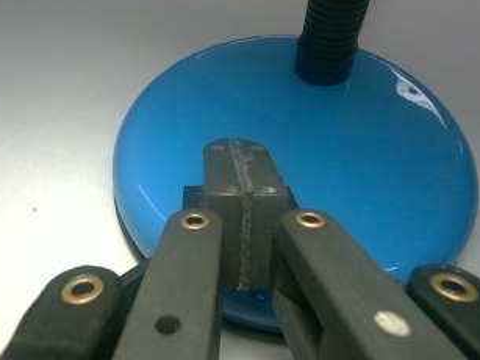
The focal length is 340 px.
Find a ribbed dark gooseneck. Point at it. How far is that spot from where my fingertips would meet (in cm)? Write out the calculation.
Where the fingertips would meet: pixel (234, 191), depth ≈ 11.2 cm
Ribbed dark gooseneck: pixel (338, 3), depth ≈ 12.0 cm
Forward = object depth − fingertip depth = 12.0 − 11.2 = 0.8 cm
Right of the fingertips ≈ 3.8 cm
Down from the fingertips ≈ -6.6 cm
Total distance = √(forward² + right² + down²) = √(0.8² + 3.8² + (-6.6)²) = 7.7 cm
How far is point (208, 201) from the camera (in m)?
0.080
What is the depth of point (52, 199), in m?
0.145
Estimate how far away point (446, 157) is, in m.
0.121
